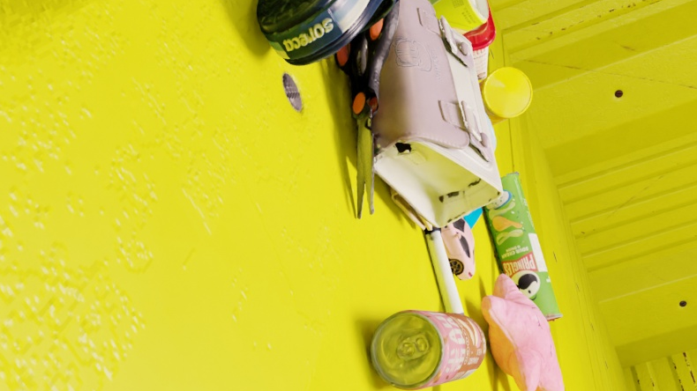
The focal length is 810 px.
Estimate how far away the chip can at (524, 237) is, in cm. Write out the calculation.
Opposite edges: (503, 176), (548, 320)
Actual span across the view ~ 23.4 cm
Span in pixels = sqrt((548 - 503)**2 + (320 - 176)**2) = 151 px
Distance = focal length * actual span / span in pixels = 810 * 23.4 / 151 = 125.5 cm
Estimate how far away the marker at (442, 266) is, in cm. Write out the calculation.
Opposite edges: (431, 230), (455, 313)
Actual span across the view ~ 9.0 cm
Span in pixels = sqrt((455 - 431)**2 + (313 - 230)**2) = 86 px
Distance = focal length * actual span / span in pixels = 810 * 9.0 / 86 = 84.8 cm
